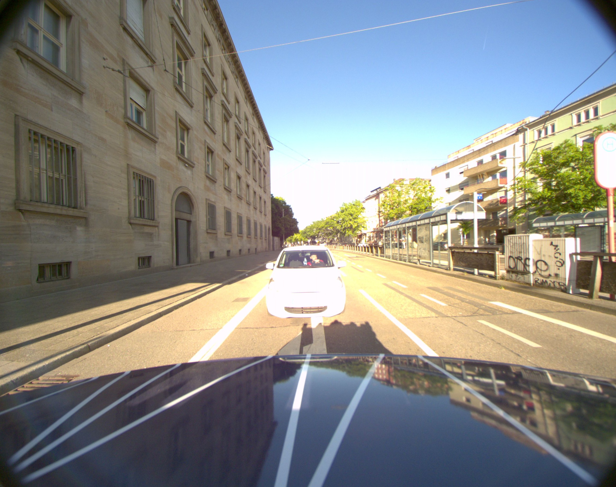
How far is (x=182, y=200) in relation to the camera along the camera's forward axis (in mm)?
13000

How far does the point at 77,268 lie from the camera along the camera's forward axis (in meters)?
6.92

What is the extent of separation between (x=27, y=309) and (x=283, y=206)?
5947 centimetres

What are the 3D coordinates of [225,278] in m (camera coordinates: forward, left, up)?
(10.33, 3.99, -1.55)

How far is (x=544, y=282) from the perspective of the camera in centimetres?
571

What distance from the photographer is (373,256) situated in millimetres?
20626

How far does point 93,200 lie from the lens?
7.45 meters

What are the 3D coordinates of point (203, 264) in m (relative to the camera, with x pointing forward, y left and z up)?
(14.83, 7.27, -1.28)

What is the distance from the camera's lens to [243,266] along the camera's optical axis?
15.3 meters

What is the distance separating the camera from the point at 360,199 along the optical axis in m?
67.7

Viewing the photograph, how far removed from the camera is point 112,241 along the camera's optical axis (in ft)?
26.7

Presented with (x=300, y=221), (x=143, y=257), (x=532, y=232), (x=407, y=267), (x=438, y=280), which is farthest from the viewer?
(x=300, y=221)

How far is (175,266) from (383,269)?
1176 cm

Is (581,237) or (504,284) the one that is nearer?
(504,284)

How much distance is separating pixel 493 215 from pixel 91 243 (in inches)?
1705

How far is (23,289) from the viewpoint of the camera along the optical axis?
562 centimetres

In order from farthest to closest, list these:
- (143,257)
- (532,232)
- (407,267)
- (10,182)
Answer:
(532,232), (407,267), (143,257), (10,182)

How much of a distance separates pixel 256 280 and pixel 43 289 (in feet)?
21.0

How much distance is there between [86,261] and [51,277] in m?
0.91

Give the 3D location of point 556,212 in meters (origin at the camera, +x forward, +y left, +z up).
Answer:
(25.29, -28.89, 3.89)

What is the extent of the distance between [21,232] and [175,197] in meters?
6.74

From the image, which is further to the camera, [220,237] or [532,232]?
[532,232]

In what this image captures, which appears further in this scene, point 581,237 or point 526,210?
point 526,210
